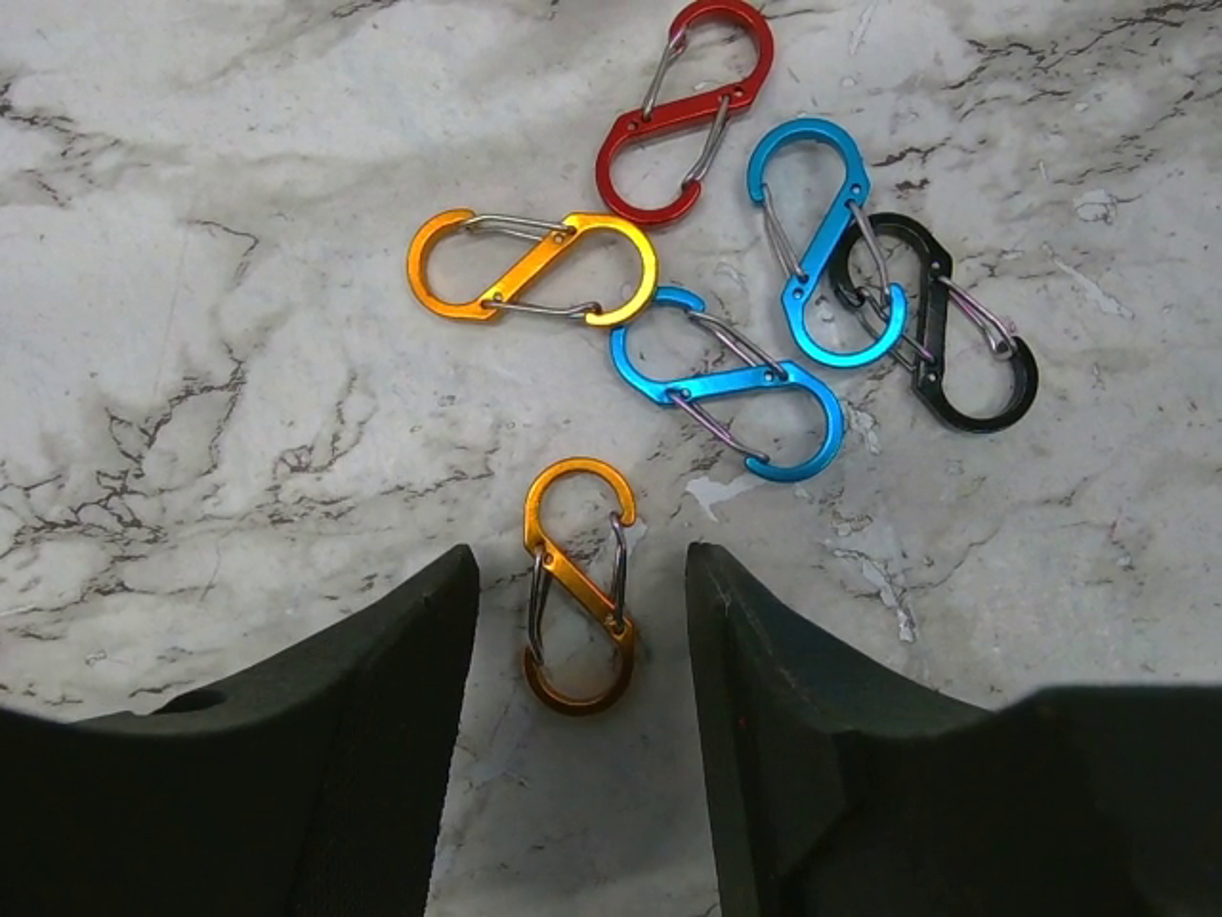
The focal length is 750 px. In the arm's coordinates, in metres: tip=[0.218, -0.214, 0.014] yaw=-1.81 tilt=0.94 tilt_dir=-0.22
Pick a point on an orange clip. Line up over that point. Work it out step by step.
Orange clip: at (554, 564)
Going straight down, the gripper lands at: (582, 561)
Offset right in the image ≈ -0.005 m
Offset up in the image ≈ -0.001 m
Image right, in the arm's axes = (cos(yaw), sin(yaw)) = (cos(-1.81), sin(-1.81)) = (-0.237, -0.972)
Image up, in the arm's axes = (-sin(yaw), cos(yaw)) = (0.972, -0.237)
Move = offset right * image right + offset up * image up = -0.005 * (-0.237, -0.972) + (-0.001) * (0.972, -0.237) = (0.000, 0.005) m
Goal = tip + move = (0.218, -0.214) + (0.000, 0.005) = (0.218, -0.209) m
Length of the move = sqrt(0.000^2 + 0.005^2) = 0.005 m
Already lined up (within 0.02 m)? 0.005 < 0.02, so yes
